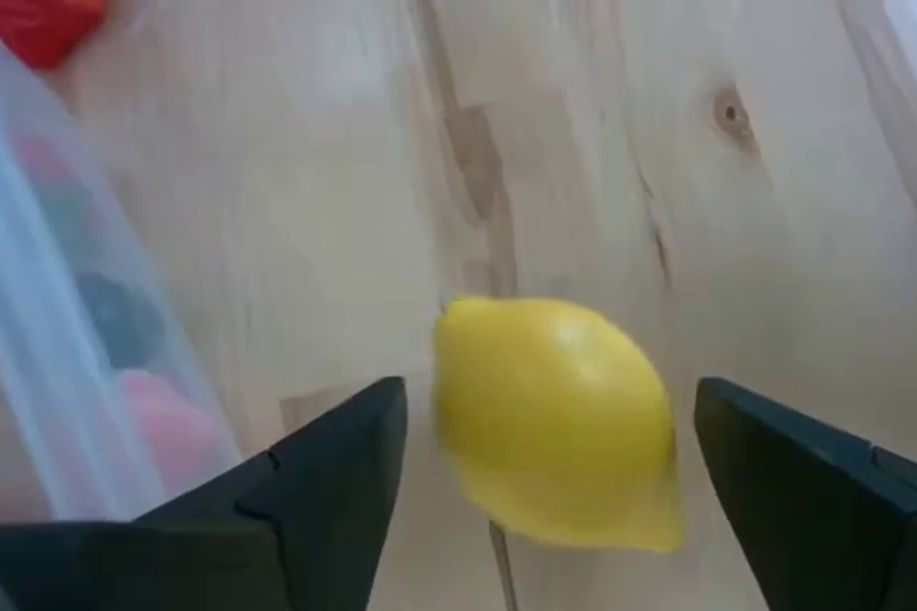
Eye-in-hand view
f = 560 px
Input: distance from camera to the yellow lemon at column 560, row 425?
Output: 3.6 inches
